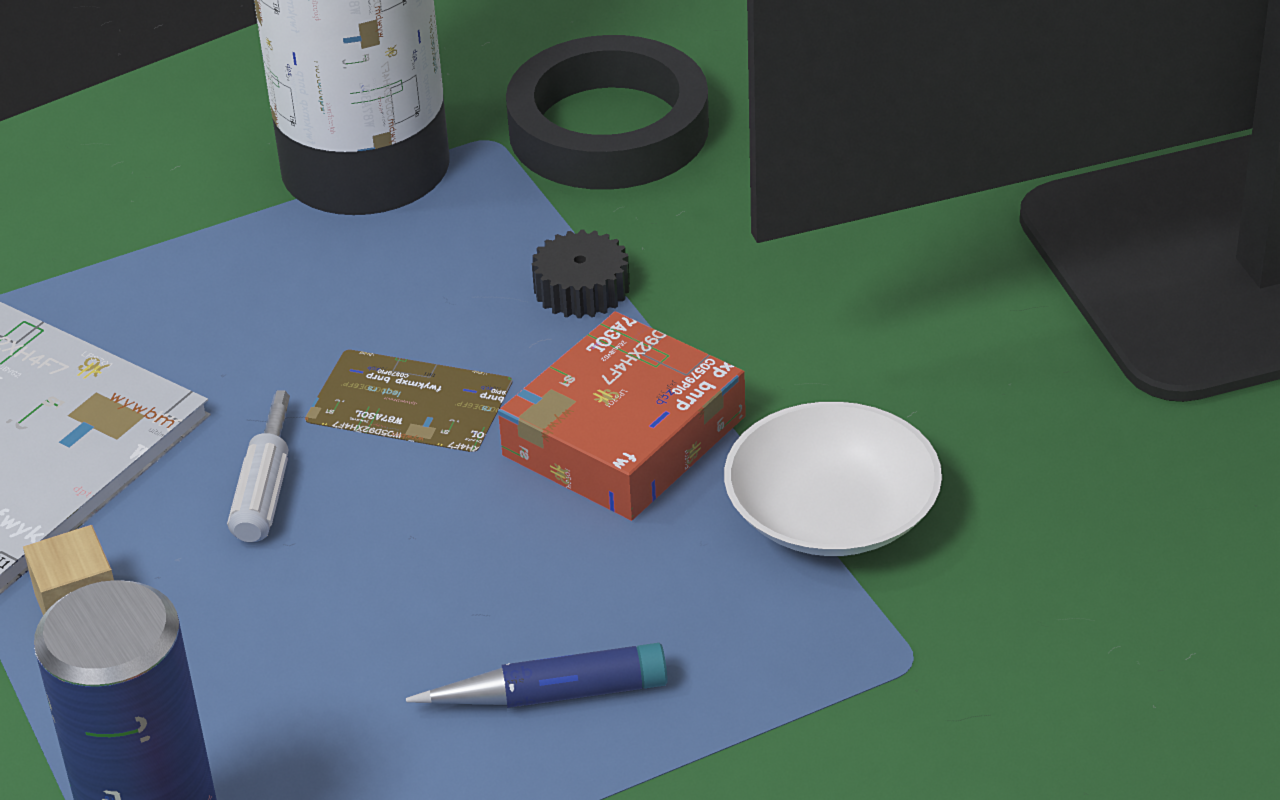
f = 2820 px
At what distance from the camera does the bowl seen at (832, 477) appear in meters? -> approximately 1.27 meters
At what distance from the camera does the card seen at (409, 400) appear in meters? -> approximately 1.32 meters
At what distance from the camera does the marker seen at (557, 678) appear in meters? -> approximately 1.17 meters
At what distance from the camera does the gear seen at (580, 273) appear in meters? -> approximately 1.36 meters
